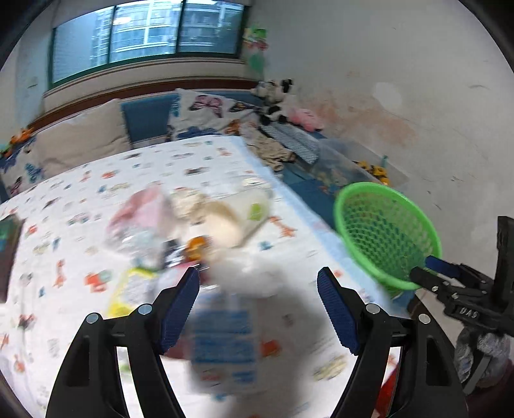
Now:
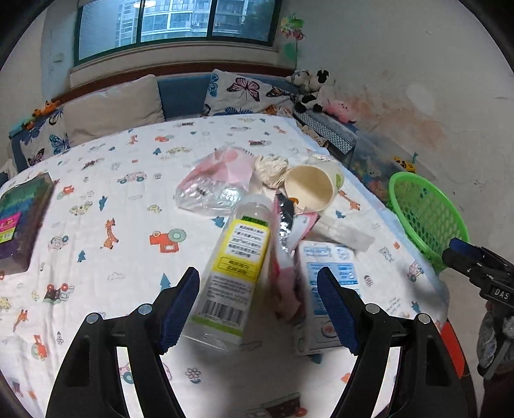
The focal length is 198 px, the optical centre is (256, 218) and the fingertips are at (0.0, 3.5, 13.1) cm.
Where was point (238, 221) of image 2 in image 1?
[132, 270]
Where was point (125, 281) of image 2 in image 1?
[70, 315]
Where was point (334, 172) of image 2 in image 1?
[250, 203]
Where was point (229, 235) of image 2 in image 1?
[123, 284]
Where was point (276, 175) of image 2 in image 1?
[193, 211]
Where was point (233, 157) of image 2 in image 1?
[151, 198]
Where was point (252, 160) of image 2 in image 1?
[167, 199]
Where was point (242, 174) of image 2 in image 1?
[154, 217]
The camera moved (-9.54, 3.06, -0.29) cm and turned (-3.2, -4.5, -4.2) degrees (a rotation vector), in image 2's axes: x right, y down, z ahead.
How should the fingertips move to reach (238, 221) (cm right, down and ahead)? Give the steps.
Same point in image 1: (132, 270)
Lens distortion: too large to triangulate
Depth by eye ~ 17.9 cm
Right of the camera = (x - centre x) * depth / focal length = (238 - 256) * 17.9 / 198 = -1.6 cm
Down from the camera = (y - centre y) * depth / focal length = (221 - 218) * 17.9 / 198 = 0.3 cm
From the fingertips = (right, down, depth) - fingertips = (-1.6, 0.3, 17.9) - (0.0, 3.5, 13.1) = (-1.6, -3.2, 4.8) cm
If I closed now, would that point be between the fingertips? no
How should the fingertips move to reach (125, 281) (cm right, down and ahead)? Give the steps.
Same point in image 1: (70, 315)
Lens distortion: too large to triangulate
Depth by eye ~ 17.1 cm
Right of the camera ~ -14.0 cm
Down from the camera ~ 6.7 cm
From the fingertips = (right, down, depth) - fingertips = (-14.0, 6.7, 17.1) - (0.0, 3.5, 13.1) = (-14.0, 3.2, 4.0) cm
If I closed now, would that point be between the fingertips? no
